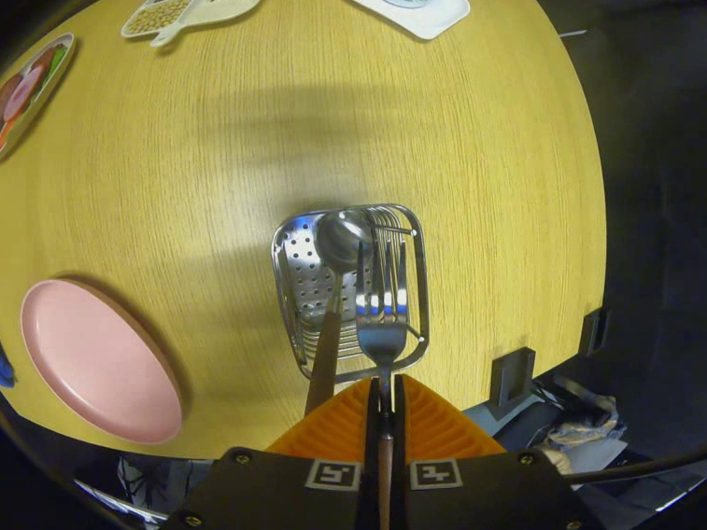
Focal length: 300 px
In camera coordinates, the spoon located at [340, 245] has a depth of 22.2 cm.
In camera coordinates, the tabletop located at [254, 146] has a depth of 21.8 cm.
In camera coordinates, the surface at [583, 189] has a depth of 28.9 cm.
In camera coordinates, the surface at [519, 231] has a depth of 27.9 cm.
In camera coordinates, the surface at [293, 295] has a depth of 22.9 cm.
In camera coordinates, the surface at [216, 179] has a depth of 21.6 cm.
